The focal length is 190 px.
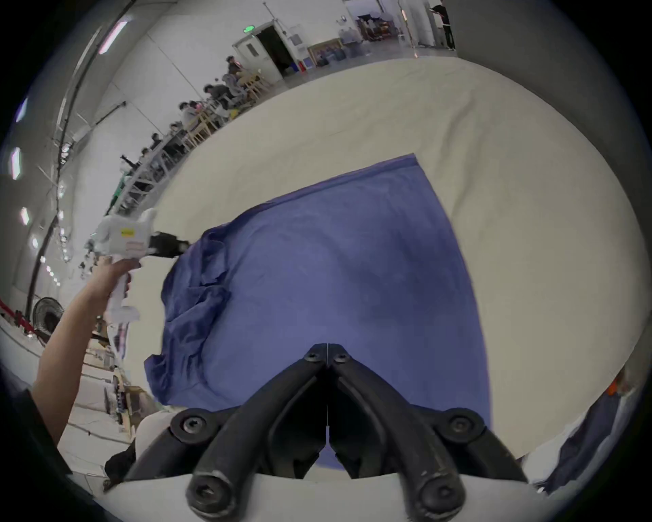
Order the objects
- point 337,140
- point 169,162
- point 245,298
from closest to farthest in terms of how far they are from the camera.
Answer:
point 245,298, point 337,140, point 169,162

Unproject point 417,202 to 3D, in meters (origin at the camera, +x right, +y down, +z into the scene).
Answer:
(0.124, -0.079, 0.235)

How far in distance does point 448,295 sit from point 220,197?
1.756 ft

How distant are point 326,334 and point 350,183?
22.7cm

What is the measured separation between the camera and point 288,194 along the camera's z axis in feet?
1.096

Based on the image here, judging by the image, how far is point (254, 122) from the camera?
0.697 meters

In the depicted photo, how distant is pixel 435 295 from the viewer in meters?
0.182

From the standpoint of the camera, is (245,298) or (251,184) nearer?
(245,298)

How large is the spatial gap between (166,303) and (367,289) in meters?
0.453

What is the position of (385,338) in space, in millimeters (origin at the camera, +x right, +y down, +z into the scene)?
(62, 80, 185)

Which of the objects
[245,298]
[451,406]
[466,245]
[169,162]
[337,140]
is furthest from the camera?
[169,162]

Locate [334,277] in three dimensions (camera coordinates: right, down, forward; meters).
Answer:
(0.011, 0.020, 0.235)

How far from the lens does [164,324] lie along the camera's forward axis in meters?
0.336

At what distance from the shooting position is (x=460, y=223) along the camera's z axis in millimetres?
200

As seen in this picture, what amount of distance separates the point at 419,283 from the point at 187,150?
21.586 feet

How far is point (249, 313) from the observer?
26.0 cm

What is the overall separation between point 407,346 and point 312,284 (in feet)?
0.441

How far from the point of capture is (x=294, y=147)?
41.6 cm

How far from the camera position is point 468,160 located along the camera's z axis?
0.750 ft

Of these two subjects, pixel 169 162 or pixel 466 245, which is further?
pixel 169 162

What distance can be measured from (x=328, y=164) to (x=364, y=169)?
81 millimetres

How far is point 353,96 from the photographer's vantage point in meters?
0.468

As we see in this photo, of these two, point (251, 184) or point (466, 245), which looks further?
point (251, 184)
